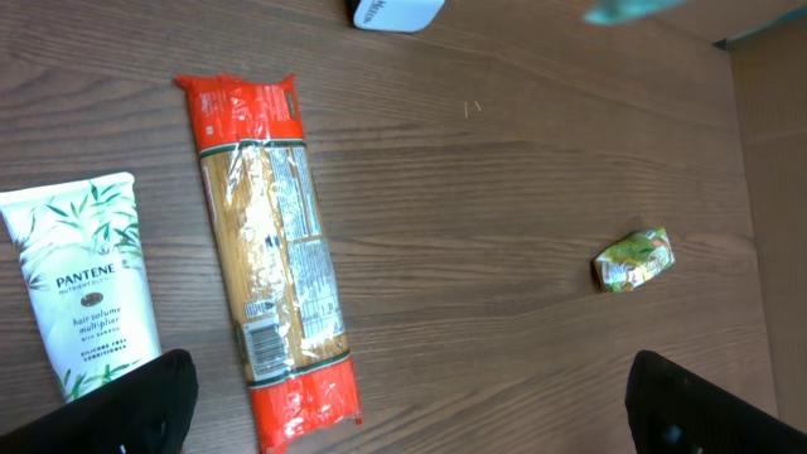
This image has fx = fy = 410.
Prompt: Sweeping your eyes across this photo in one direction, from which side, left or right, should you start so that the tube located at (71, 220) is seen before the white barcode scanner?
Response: left

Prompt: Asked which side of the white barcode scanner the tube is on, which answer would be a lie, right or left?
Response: right

